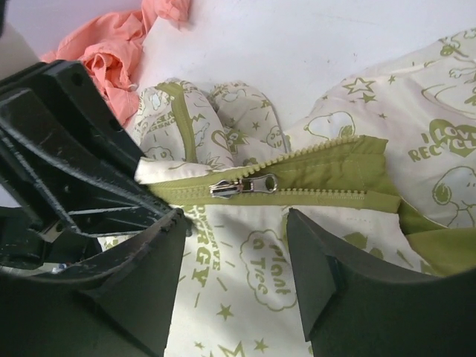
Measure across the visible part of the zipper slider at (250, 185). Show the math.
Physical size ≈ 3.7 cm
Opposite edges: (210, 190), (277, 182)
Size in pixels = sqrt((277 - 210)^2 + (190 - 182)^2) = 67 px
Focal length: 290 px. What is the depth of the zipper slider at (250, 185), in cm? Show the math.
Distance = focal length * physical size / size in pixels = 290 * 3.7 / 67 = 16.0 cm
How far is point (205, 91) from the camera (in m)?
0.426
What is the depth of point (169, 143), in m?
0.309
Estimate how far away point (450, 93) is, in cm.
20.0
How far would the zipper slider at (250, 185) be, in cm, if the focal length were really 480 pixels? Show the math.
Distance = focal length * physical size / size in pixels = 480 * 3.7 / 67 = 26.5 cm
